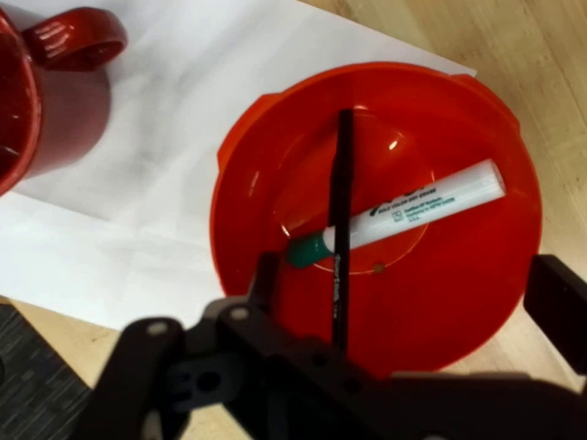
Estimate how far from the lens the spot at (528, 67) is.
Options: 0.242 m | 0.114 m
0.242 m

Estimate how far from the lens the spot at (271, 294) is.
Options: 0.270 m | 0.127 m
0.127 m

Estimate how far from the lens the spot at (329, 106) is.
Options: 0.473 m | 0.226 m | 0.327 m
0.226 m

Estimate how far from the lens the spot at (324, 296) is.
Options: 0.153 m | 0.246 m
0.246 m

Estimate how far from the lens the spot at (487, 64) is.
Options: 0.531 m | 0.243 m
0.243 m

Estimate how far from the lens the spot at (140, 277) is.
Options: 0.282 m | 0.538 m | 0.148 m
0.282 m

